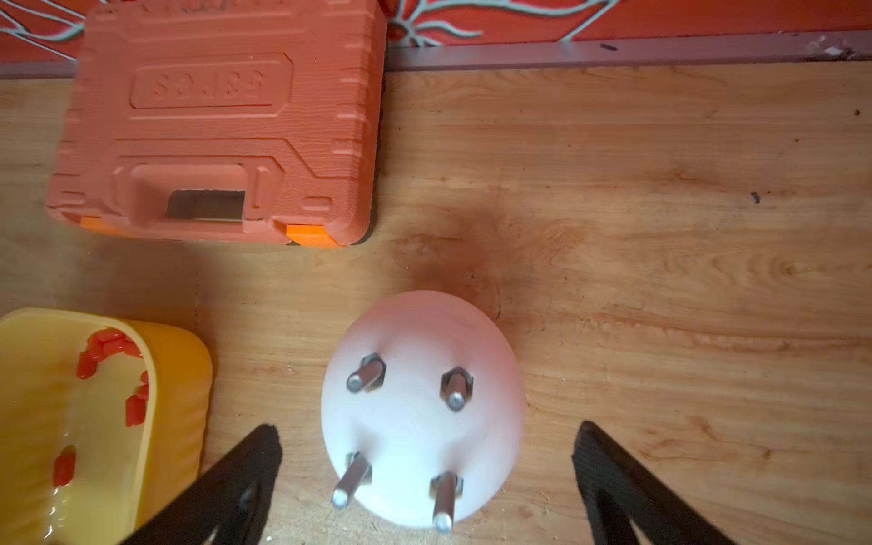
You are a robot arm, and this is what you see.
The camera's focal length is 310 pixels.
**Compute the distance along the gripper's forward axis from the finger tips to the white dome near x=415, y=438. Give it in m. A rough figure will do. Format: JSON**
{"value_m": 0.03}

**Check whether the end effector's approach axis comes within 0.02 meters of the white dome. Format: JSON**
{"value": false}

